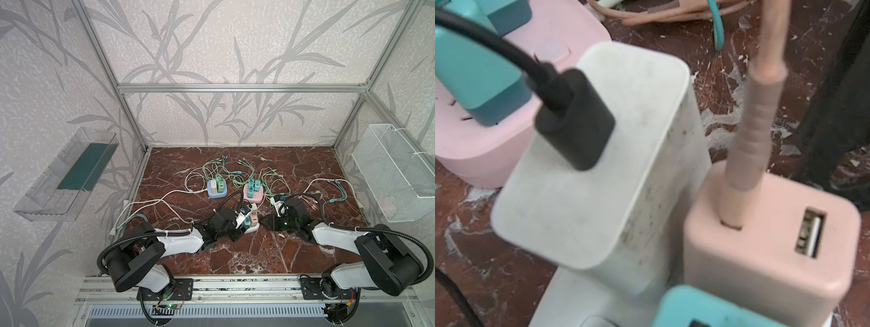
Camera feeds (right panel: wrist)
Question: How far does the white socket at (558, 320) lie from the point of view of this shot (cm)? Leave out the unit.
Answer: 13.3

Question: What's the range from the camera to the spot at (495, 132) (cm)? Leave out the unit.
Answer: 17.7

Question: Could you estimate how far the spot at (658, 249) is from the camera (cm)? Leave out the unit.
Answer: 10.5

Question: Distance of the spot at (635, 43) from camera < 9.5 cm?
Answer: no

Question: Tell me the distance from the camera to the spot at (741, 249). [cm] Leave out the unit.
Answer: 8.2

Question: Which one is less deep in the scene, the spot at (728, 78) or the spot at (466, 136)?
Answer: spot at (466, 136)

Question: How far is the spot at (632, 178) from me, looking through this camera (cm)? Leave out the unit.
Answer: 8.8

